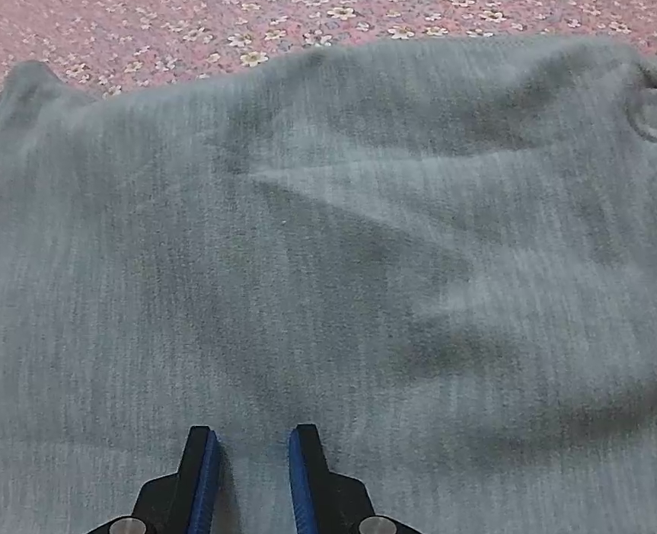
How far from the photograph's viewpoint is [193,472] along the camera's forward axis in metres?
0.091

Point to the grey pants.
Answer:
(256, 282)

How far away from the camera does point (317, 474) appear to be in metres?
0.091

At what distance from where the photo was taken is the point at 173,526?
7.1 centimetres

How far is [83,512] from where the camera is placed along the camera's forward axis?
101 millimetres

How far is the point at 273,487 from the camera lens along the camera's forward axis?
0.105 m

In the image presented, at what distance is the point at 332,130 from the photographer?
0.488 ft

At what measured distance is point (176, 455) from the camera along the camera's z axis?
10.7 centimetres

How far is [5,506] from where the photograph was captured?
3.99 inches

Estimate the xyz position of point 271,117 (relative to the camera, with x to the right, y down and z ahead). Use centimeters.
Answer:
(-1.8, -5.0, 15.0)
